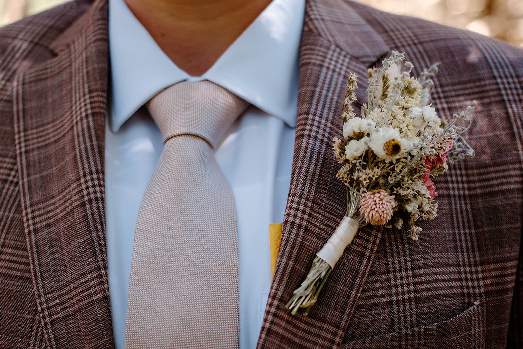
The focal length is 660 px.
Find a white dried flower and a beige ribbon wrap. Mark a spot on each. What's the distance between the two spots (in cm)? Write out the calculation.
White dried flower: pixel (388, 144), depth ≈ 36.2 cm
Beige ribbon wrap: pixel (339, 241), depth ≈ 38.3 cm
Gap across the image ≈ 6.1 cm
Depth gap = 38.3 − 36.2 = 2.1 cm
Total distance = √(gap across the image² + depth gap²) = √(6.1² + 2.1²) = 6.5 cm
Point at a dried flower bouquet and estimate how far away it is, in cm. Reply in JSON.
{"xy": [388, 162], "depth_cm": 37.2}
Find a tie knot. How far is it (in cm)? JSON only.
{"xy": [196, 110], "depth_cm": 43.8}
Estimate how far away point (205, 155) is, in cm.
42.8
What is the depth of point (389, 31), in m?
0.488
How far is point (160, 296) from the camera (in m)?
0.383
